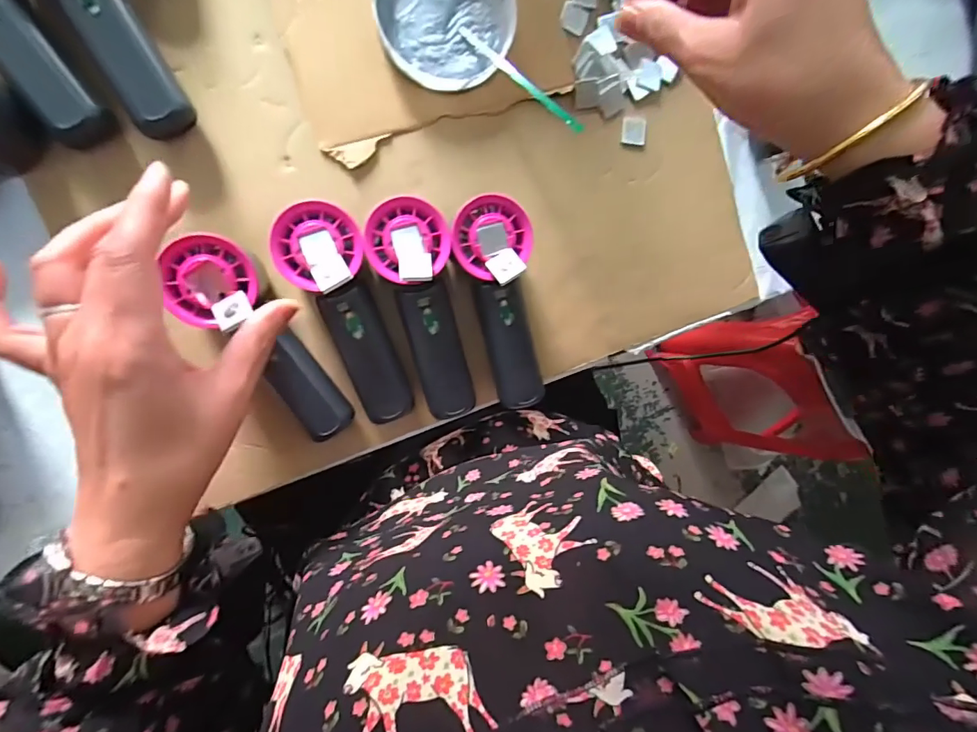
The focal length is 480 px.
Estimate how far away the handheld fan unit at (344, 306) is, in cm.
32.6
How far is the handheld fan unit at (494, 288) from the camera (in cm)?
34.6
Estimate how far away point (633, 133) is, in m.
0.392
